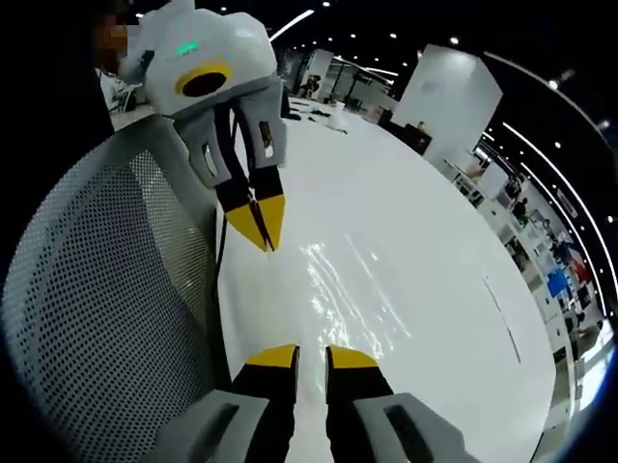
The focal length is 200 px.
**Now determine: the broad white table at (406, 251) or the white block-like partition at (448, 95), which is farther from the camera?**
The white block-like partition is more distant.

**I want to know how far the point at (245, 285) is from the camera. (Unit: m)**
0.214 m, roughly.

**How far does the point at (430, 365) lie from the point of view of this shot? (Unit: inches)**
Looks like 8.0 in.

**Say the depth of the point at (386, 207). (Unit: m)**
Roughly 0.433 m from the viewpoint.

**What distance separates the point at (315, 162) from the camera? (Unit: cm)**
The point at (315, 162) sits about 47.4 cm away.

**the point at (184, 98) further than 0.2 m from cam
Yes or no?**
No

